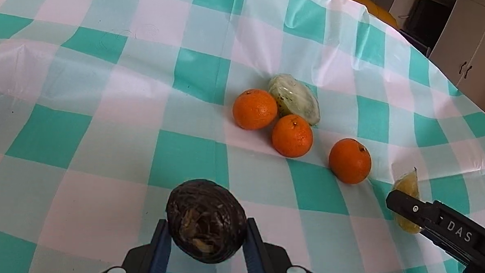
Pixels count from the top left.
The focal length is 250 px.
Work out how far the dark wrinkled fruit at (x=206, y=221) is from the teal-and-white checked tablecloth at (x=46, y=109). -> 0.171 meters
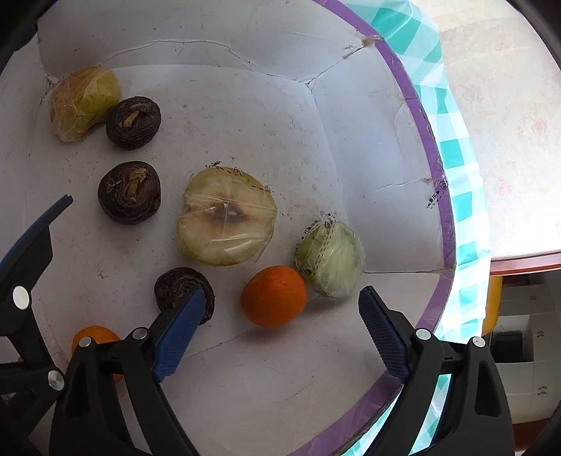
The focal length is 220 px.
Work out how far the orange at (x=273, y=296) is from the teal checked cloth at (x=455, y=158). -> 0.453 meters
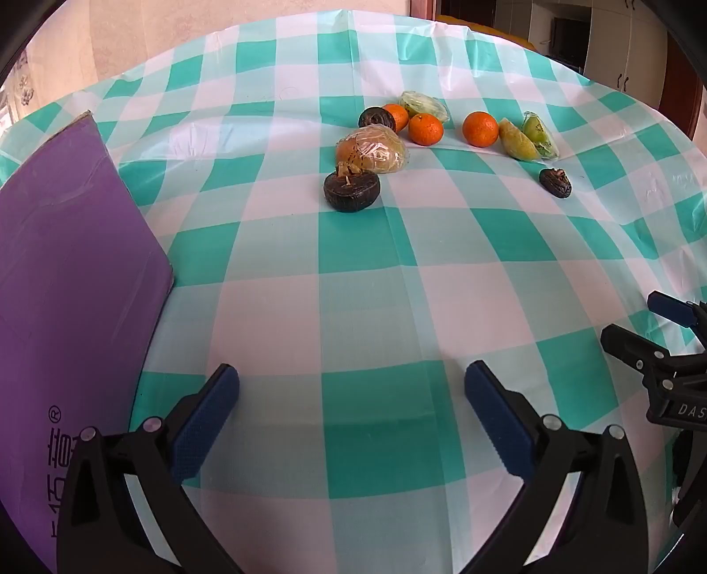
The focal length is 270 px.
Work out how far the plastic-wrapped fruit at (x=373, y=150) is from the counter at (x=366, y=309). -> 0.140 meters
